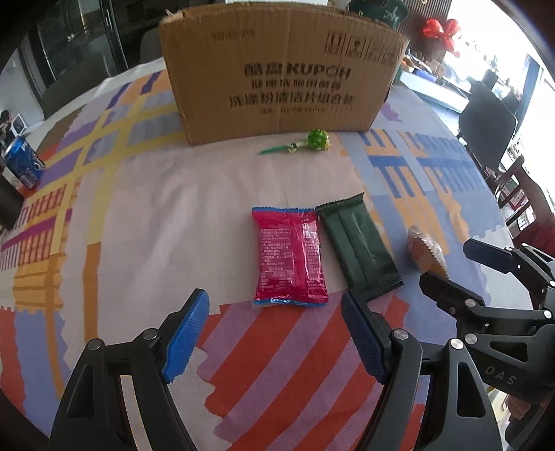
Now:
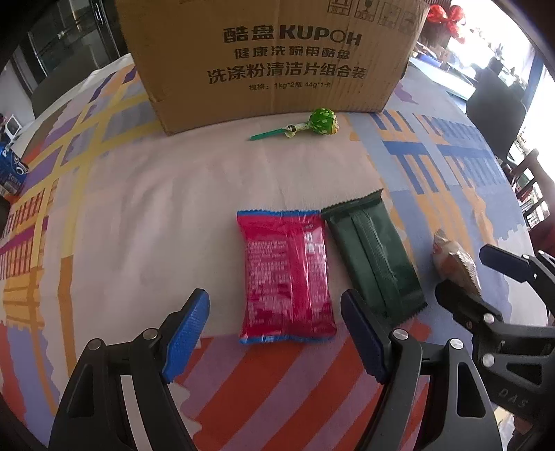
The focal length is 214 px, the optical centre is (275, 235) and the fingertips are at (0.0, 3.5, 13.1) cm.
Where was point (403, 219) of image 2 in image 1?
[382, 217]
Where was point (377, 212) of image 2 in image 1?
[358, 210]
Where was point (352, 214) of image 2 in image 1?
[339, 211]
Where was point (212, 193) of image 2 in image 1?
[231, 194]
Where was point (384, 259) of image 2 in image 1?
[364, 245]
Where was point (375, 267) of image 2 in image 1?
[357, 251]
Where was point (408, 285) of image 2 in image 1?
[385, 265]
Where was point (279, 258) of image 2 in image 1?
[284, 240]
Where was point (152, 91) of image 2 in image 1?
[183, 108]
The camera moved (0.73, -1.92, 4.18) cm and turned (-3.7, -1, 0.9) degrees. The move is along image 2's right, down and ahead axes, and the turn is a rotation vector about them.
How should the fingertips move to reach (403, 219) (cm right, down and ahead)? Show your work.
In image 1: (382, 217)
Lens distortion: significant, but it mostly cancels in the depth
With the camera's turn undone = (382, 217) rotated by (3.7, 1, -0.9) degrees = (387, 201)
Shift in y = 201 - 219 = -18 px
Pixels from centre = 201 - 235 = -34 px
Depth = (focal length × move down - pixels from centre × move ahead) / shift = (214 × (-1.92) - (-34) × 4.18) / (-18) = (-410.88 - (-142.12)) / (-18) = -268.76 / (-18) = 14.9 cm
Right of the camera ≈ 10.3 cm
Down from the camera ≈ -1.3 cm
From the fingertips = (right, down, depth) - fingertips = (10.3, -1.3, 14.9) - (0.0, 3.5, 13.1) = (10.3, -4.8, 1.8) cm
Between the fingers? no
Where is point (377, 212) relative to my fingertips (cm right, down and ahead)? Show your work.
In image 1: (358, 210)
Lens distortion: small
With the camera's turn undone = (358, 210) rotated by (3.7, 1, -0.9) degrees = (363, 194)
Shift in y = 194 - 212 = -18 px
Pixels from centre = 194 - 235 = -41 px
Depth = (focal length × move down - pixels from centre × move ahead) / shift = (214 × (-1.92) - (-41) × 4.18) / (-18) = (-410.88 - (-171.38)) / (-18) = -239.5 / (-18) = 13.3 cm
Right of the camera ≈ 7.0 cm
Down from the camera ≈ -1.6 cm
From the fingertips = (right, down, depth) - fingertips = (7.0, -1.6, 13.3) - (0.0, 3.5, 13.1) = (7.0, -5.1, 0.2) cm
Between the fingers? no
